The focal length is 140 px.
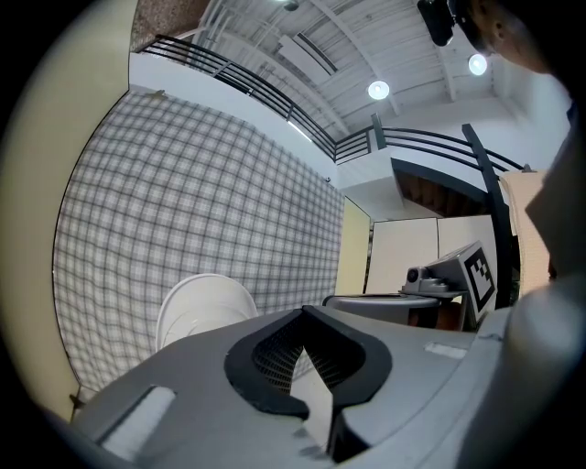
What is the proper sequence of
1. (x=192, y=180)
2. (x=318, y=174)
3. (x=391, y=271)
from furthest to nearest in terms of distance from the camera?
(x=391, y=271), (x=318, y=174), (x=192, y=180)

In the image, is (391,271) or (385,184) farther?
(385,184)

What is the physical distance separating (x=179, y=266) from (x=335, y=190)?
4.213ft

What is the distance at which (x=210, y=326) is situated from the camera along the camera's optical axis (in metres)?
0.376

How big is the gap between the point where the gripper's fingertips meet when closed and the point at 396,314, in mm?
77

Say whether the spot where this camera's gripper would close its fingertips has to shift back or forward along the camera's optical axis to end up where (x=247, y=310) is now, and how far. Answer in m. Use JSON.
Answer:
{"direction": "forward", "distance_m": 0.326}

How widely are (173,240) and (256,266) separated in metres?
0.410

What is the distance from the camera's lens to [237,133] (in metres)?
0.635

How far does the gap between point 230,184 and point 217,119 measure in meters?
0.404

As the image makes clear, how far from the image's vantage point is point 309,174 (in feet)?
3.330

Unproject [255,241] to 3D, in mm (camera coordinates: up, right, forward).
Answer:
(-32, -200, 703)

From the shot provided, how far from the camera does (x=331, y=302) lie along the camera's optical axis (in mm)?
115

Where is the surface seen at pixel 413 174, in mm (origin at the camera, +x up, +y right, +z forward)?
(913, 1785, 1594)

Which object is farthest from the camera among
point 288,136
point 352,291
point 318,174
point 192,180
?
point 288,136

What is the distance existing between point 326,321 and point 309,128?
3.154 metres

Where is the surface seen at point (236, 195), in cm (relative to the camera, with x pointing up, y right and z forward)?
(19.6, -28.4, 63.9)

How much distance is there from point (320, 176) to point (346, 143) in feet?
7.530

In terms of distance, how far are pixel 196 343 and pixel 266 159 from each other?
0.873 m

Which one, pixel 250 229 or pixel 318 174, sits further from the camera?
pixel 318 174

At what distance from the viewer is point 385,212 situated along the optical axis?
2.822 meters

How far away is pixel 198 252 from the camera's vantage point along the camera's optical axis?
52.4cm

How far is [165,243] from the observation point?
0.446 metres

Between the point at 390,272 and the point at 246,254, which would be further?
the point at 390,272

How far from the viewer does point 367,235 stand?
1.658m

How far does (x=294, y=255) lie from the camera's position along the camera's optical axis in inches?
34.58

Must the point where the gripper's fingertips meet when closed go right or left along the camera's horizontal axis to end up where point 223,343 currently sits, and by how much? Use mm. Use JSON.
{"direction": "left", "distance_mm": 46}

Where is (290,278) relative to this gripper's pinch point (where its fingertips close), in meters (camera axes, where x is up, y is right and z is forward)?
(-0.224, -0.031, 0.740)
